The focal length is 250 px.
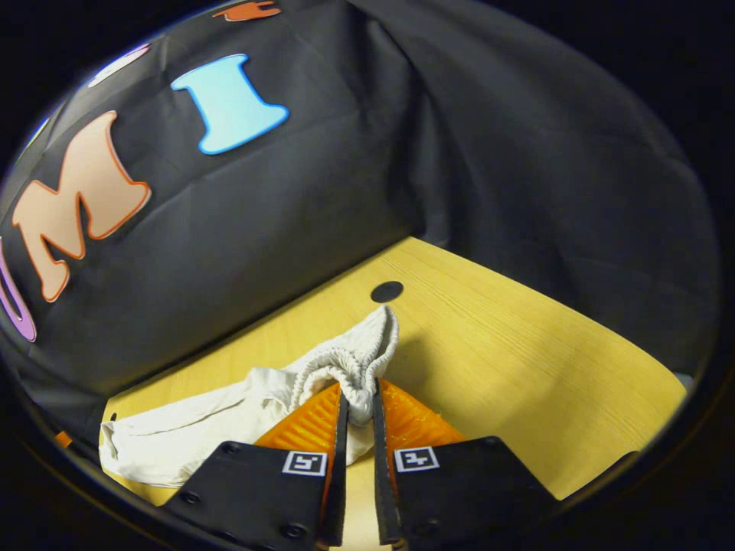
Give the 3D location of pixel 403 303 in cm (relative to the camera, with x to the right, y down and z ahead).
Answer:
(4.9, 4.3, 32.6)

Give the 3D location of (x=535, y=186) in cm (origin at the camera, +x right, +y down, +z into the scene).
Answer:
(33.6, -20.2, 36.9)

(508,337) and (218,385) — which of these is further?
(218,385)

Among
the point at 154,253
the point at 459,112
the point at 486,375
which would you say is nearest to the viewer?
the point at 486,375

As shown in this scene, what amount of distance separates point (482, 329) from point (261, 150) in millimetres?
418

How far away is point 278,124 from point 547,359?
50.5 centimetres

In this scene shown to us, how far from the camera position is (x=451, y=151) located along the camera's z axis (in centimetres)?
45.8

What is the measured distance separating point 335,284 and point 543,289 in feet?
1.591

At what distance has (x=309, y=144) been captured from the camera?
0.341 meters

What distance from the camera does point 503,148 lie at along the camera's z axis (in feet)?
1.233

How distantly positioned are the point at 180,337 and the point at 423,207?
1.885 feet

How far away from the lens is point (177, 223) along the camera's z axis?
0.931 feet

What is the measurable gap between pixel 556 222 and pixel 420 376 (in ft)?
1.414

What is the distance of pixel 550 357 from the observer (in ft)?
0.575

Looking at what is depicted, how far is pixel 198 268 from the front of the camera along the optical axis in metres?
0.327

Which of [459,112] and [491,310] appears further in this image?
[459,112]

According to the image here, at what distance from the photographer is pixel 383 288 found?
14.67 inches

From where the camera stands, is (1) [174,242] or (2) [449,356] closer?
(2) [449,356]

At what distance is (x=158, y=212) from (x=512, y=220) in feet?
2.222

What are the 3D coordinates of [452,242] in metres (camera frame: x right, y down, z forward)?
(0.199, -0.088, 0.539)

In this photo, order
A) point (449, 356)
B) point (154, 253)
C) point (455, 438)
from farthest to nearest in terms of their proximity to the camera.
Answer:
point (154, 253) > point (449, 356) > point (455, 438)

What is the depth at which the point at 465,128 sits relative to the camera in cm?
41.7

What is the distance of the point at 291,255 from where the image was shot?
0.396m
